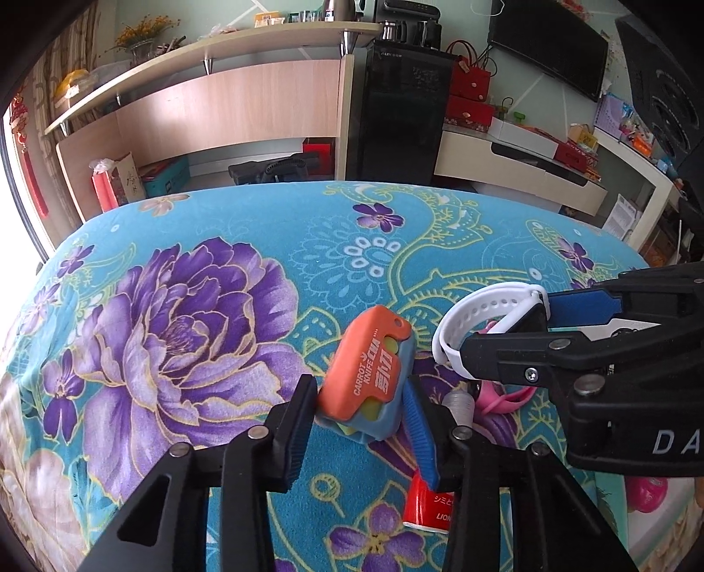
- which is deeper the red tube at pixel column 434, row 502 or the point at column 521, row 153
= point at column 521, row 153
- which is deeper the floral cloth at pixel column 198, row 308 or the point at column 419, row 188
= point at column 419, row 188
- which is deeper the point at column 149, row 413 or the point at column 526, row 417
= point at column 526, row 417
- which is deeper the point at column 404, row 298 or the point at column 501, row 251
= point at column 501, row 251
- What's the depth of the point at column 345, row 236 in this frame in cm? Digits only.
= 21.4
- For the log: distance between the floral cloth at pixel column 198, row 308 and the red tube at pixel column 434, row 502 in cm? Digits only.
= 17.9
